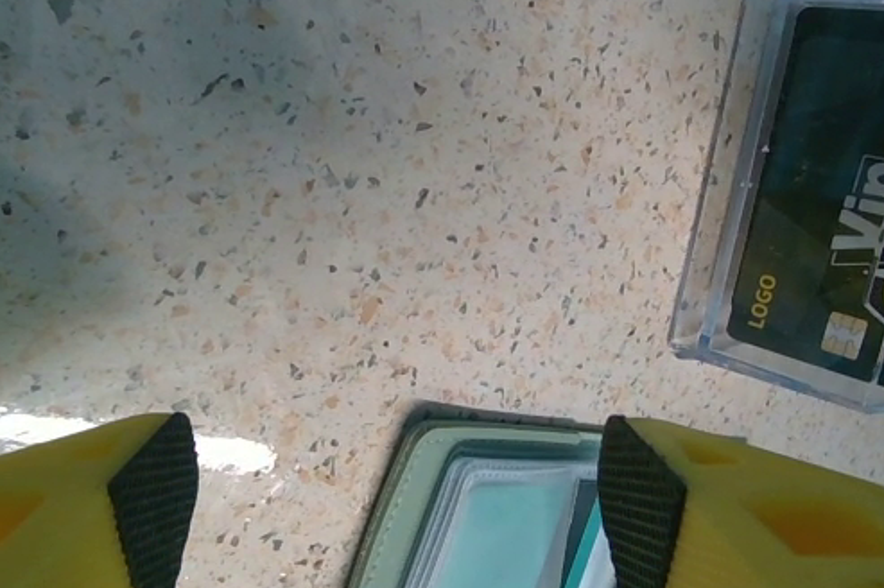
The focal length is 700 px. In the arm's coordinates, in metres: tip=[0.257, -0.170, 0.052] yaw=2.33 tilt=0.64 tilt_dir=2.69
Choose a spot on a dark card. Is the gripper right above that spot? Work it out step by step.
Dark card: at (872, 214)
Spot straight below the gripper: (263, 332)
Offset right in the picture ≈ 0.143 m
Offset up in the picture ≈ 0.009 m
Picture right, in the arm's axes = (cos(yaw), sin(yaw)) = (cos(2.33), sin(2.33)) = (-0.688, 0.725)
Picture up, in the arm's axes = (-sin(yaw), cos(yaw)) = (-0.725, -0.688)
Move = offset right × picture right + offset up × picture up = 0.143 × (-0.688, 0.725) + 0.009 × (-0.725, -0.688) = (-0.105, 0.097) m
New position = tip + move = (0.257, -0.170) + (-0.105, 0.097) = (0.152, -0.073) m
Length of the move = √((-0.105)² + 0.097²) = 0.143 m
Lined up (within 0.02 m)? 0.143 ≥ 0.02, so no
